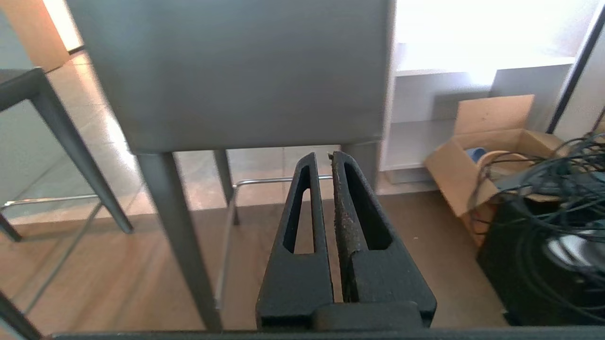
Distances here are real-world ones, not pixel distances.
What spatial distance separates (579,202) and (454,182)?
0.327 m

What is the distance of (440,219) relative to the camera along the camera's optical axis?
1006mm

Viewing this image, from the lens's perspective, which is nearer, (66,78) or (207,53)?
(207,53)

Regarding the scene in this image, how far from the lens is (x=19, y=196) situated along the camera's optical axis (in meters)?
1.246

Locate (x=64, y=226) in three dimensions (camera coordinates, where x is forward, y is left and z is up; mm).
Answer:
(1086, 877, -193)

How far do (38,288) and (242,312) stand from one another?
629 millimetres

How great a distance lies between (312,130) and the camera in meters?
0.411

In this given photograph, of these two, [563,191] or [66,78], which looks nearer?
[563,191]

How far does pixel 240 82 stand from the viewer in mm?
371

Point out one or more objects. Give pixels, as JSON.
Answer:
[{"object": "cardboard box", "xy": [477, 156]}]

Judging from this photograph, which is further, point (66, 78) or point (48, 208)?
point (66, 78)

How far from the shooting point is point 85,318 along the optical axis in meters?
0.804

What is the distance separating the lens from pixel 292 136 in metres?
0.417

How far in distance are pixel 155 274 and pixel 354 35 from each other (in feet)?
2.889

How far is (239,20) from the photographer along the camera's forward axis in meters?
0.330

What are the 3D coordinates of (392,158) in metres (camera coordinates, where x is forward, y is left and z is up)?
(1.035, -0.292, 0.049)

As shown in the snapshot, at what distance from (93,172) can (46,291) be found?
37.0 cm

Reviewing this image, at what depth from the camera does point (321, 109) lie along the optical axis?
0.394 metres
